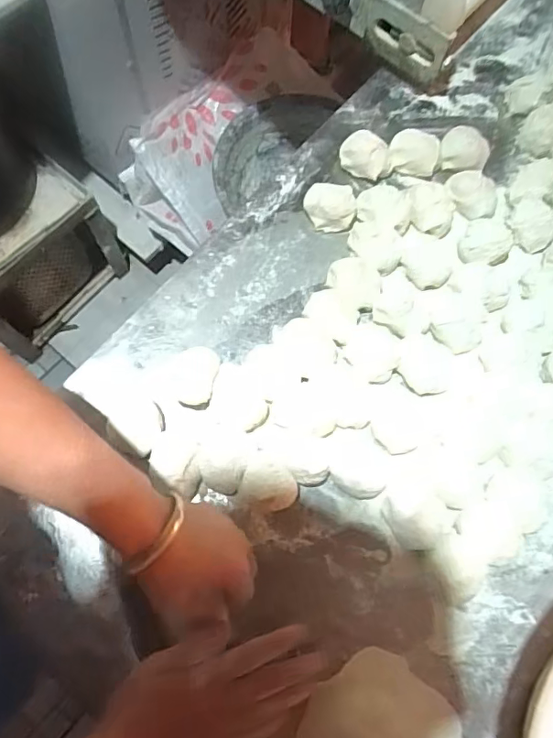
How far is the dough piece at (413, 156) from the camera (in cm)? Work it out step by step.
Edge pixels: (387, 153), (439, 153)
Real span ~ 5.6 cm
Apparent span = 439 - 387 = 52 px
Focal length ~ 510 px
Depth = focal length * real span / apparent span = 510 * 5.6 / 52 = 54.9 cm
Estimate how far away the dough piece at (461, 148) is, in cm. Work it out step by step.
Edge pixels: (439, 151), (490, 150)
Real span ~ 5.5 cm
Apparent span = sqrt((490 - 439)**2 + (151 - 150)**2) = 51 px
Depth = focal length * real span / apparent span = 510 * 5.5 / 51 = 55.0 cm
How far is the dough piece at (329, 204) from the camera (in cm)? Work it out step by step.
Edge pixels: (303, 207), (356, 207)
Real span ~ 5.5 cm
Apparent span = 356 - 303 = 53 px
Depth = focal length * real span / apparent span = 510 * 5.5 / 53 = 52.9 cm
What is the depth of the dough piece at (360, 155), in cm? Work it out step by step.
Edge pixels: (363, 129), (363, 180)
Real span ~ 5.6 cm
Apparent span = 180 - 129 = 51 px
Depth = focal length * real span / apparent span = 510 * 5.6 / 51 = 56.0 cm
